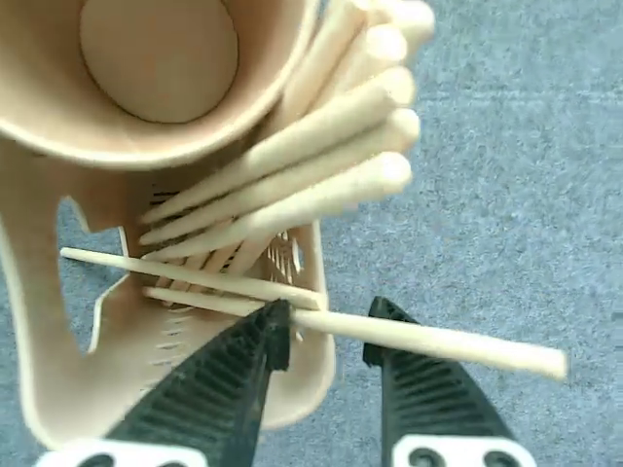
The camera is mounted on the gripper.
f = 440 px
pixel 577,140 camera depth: 12.0 inches
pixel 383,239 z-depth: 11.1 inches
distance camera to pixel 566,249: 12.2 inches
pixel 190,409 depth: 3.4 inches
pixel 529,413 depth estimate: 12.5 inches
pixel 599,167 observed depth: 12.2 inches
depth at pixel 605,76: 12.0 inches
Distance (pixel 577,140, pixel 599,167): 1.0 inches
